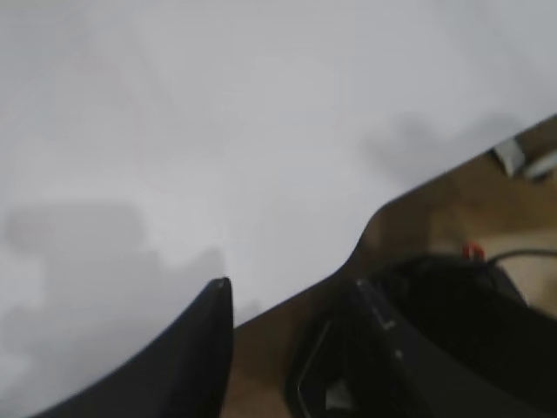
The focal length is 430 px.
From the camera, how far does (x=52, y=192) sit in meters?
0.274

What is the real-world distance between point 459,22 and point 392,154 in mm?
118

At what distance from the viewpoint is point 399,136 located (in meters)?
0.293

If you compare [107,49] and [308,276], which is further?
[107,49]

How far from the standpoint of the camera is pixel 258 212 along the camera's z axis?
0.904 feet

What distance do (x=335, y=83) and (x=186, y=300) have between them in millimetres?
177

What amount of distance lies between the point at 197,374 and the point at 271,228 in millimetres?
196

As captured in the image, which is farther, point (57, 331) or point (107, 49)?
point (107, 49)

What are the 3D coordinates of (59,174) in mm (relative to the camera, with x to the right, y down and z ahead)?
(-141, -13, 277)

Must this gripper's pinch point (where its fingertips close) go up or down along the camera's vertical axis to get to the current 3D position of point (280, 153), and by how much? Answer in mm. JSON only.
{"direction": "up", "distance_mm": 63}

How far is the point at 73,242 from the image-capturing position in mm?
266

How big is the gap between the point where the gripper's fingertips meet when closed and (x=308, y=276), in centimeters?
14.8

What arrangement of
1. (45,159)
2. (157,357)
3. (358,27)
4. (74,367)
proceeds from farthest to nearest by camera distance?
1. (358,27)
2. (45,159)
3. (74,367)
4. (157,357)

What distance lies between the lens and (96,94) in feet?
0.961

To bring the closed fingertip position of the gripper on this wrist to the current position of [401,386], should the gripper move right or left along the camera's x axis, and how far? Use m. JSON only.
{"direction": "right", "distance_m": 0.018}

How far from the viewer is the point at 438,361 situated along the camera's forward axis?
7.8 cm

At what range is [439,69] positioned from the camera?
0.307 m

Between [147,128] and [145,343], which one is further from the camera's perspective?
[147,128]

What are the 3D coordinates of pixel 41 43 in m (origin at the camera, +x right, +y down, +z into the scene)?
(-0.166, -0.105, 0.301)

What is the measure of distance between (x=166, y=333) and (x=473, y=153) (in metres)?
0.262

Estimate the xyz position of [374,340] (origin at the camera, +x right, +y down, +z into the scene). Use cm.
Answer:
(2.0, 3.0, 8.9)

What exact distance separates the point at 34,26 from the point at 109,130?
9.8cm

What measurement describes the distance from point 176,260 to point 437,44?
0.778 ft

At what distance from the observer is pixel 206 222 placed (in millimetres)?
273

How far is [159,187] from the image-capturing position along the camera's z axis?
10.92 inches

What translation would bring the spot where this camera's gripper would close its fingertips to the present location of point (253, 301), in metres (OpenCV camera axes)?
(-0.018, 0.030, 0.141)

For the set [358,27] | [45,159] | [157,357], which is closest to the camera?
[157,357]
